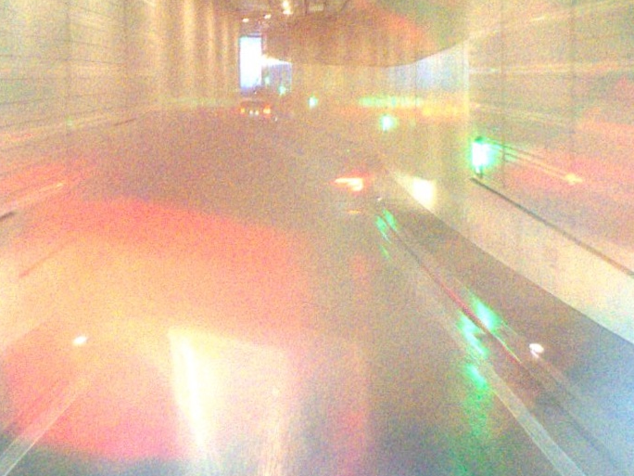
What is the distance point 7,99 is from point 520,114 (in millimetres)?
8385

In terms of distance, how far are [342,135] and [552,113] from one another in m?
7.57

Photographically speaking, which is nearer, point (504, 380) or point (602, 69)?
point (504, 380)

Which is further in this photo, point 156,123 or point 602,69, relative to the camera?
point 156,123

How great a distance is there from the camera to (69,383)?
32.8ft

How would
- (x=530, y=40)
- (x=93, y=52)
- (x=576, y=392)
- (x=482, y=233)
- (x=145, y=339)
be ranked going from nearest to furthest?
(x=576, y=392) → (x=145, y=339) → (x=93, y=52) → (x=530, y=40) → (x=482, y=233)

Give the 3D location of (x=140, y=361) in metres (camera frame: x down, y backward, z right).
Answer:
(0.88, -11.33, -1.32)

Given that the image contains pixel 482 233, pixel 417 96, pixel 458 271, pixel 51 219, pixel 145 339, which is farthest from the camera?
pixel 417 96

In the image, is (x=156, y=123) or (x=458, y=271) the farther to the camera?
(x=156, y=123)

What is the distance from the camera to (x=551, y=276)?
1619 centimetres

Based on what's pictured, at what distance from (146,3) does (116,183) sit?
457cm

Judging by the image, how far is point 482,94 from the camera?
2193 centimetres

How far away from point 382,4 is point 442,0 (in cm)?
1502

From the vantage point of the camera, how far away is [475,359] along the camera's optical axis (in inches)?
451

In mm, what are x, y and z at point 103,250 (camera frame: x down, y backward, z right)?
(131, -16441, -2332)

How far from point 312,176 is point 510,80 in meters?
4.82

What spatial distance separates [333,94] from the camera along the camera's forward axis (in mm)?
22788

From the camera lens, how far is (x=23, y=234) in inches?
465

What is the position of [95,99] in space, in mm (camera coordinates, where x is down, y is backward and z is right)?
(-1383, -15670, -2327)

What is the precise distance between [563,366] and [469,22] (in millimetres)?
12754

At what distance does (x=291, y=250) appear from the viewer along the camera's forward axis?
2302 centimetres

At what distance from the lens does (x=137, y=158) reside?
2002cm

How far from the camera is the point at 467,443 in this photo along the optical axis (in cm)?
833
